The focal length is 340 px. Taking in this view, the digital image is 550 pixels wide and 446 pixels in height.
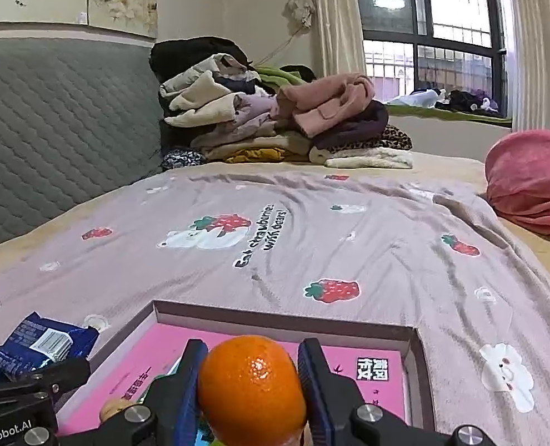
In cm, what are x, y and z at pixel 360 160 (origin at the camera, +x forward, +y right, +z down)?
(117.4, 30.2, -22.5)

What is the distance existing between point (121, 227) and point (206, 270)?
0.286 m

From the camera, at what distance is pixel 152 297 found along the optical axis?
42.2 cm

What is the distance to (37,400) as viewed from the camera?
0.105m

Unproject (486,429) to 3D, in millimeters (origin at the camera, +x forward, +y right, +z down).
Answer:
(210, 186, 168)

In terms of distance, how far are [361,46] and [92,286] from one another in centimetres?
253.6

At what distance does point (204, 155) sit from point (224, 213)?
71.7cm

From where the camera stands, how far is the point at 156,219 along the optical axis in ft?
2.297

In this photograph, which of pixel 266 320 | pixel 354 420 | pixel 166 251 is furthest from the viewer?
pixel 166 251

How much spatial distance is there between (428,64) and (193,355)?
12.022ft

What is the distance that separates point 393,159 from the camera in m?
1.182

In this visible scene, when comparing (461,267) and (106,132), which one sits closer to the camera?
(461,267)

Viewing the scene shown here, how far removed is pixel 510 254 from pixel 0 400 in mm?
648

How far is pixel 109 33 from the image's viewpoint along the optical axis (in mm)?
1313

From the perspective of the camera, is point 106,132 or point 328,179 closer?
point 328,179

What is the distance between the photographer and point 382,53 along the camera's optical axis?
3031 mm

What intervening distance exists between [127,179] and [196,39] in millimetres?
745

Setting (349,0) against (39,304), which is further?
(349,0)

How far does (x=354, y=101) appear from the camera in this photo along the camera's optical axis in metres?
1.143

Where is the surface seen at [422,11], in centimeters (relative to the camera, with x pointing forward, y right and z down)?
(273.9, 150.2, -217.5)

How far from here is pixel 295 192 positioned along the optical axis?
845 millimetres

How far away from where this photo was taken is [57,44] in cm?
85.7

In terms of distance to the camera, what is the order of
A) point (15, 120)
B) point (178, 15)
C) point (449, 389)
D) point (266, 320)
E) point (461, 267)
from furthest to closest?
1. point (178, 15)
2. point (15, 120)
3. point (461, 267)
4. point (266, 320)
5. point (449, 389)
